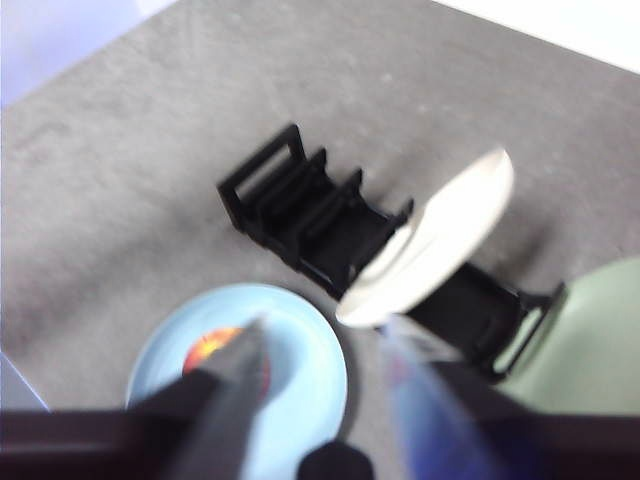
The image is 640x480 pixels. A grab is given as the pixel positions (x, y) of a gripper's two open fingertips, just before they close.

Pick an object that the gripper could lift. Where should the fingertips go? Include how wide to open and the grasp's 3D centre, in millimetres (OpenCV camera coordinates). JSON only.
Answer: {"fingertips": [[374, 199], [472, 270]], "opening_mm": 90, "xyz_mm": [68, -4, 329]}

